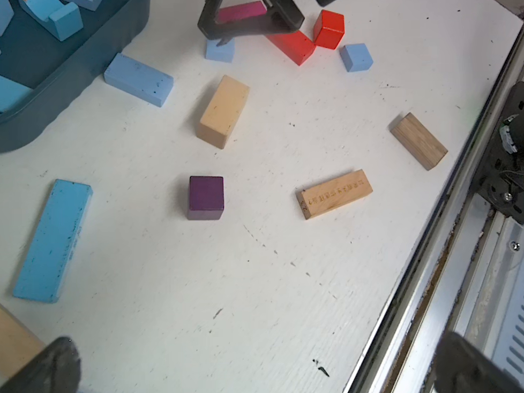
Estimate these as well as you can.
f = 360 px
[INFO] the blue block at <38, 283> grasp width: 3.2 centimeters.
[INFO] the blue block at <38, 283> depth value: 26.7 centimeters.
